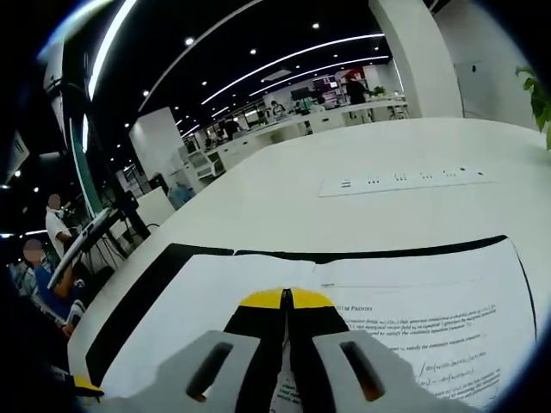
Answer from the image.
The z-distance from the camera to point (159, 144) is 137 inches.
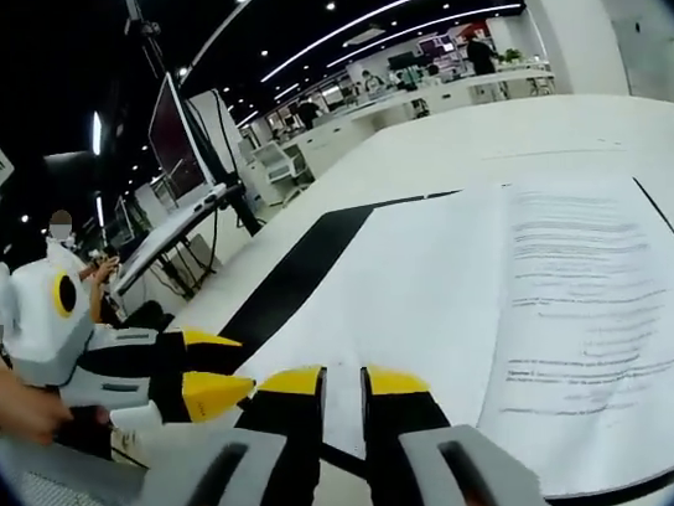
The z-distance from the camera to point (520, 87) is 114 inches.
